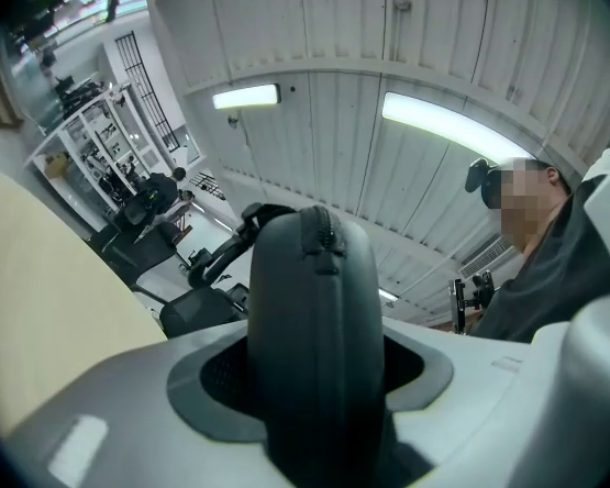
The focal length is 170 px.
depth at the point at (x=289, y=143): 2.12 meters
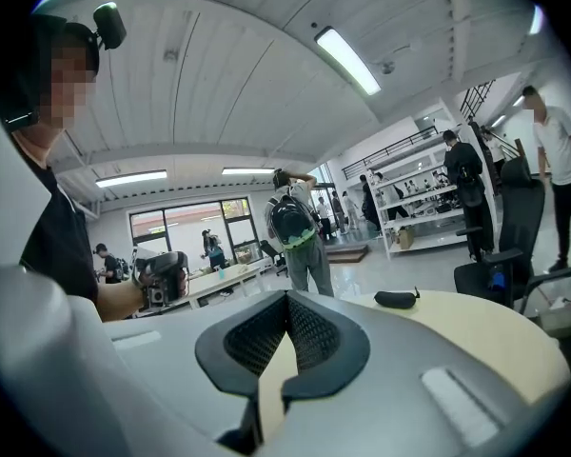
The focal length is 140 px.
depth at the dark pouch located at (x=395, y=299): 0.45 meters
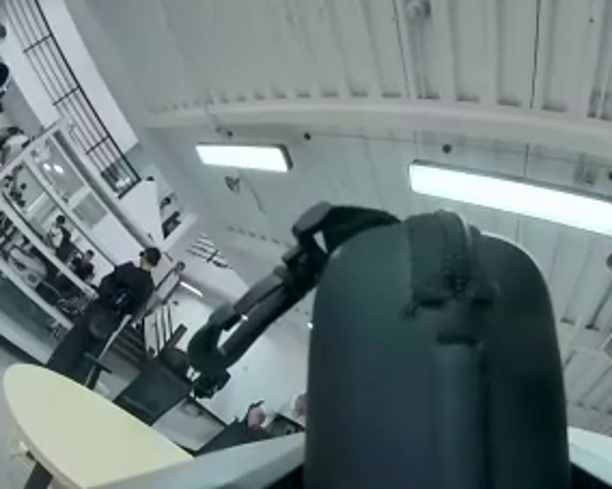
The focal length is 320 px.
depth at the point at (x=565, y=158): 1.37 meters
